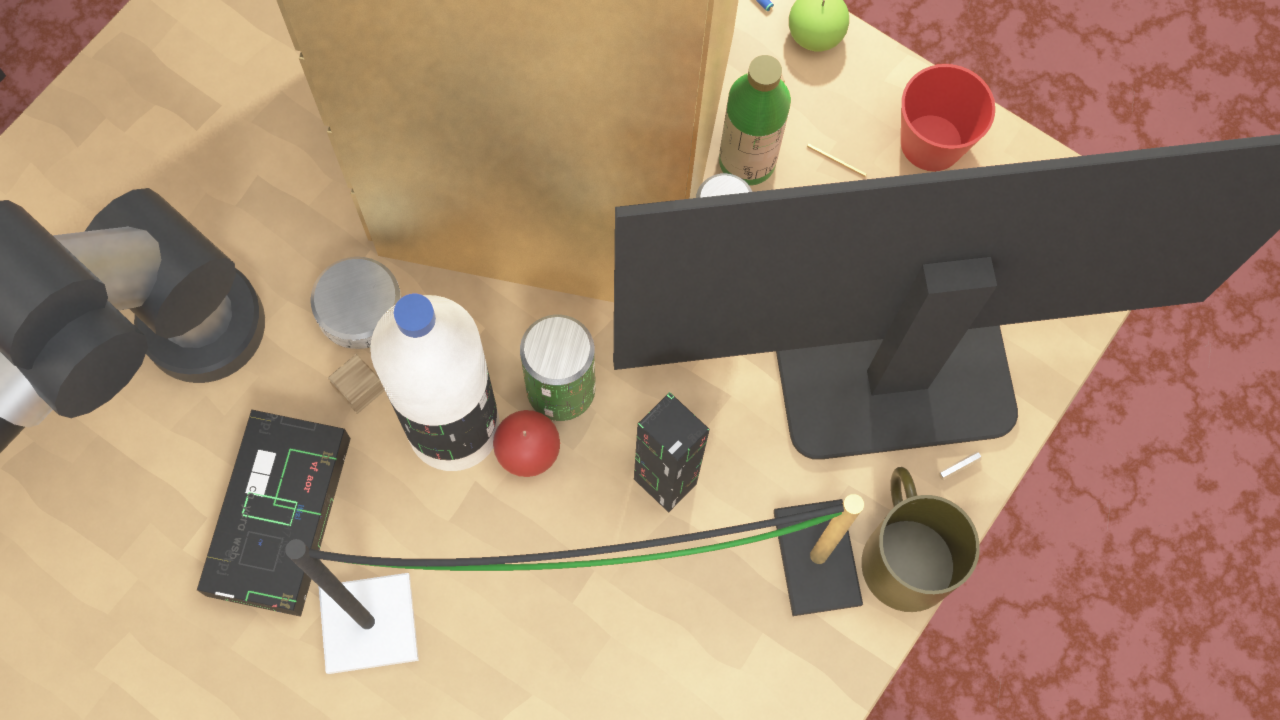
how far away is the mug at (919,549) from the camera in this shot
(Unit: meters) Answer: Maybe 1.40 metres.
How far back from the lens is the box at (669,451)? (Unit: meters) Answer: I'd estimate 1.23 metres.
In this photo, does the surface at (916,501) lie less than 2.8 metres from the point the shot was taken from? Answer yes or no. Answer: yes
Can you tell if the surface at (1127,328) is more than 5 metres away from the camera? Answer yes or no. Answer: no
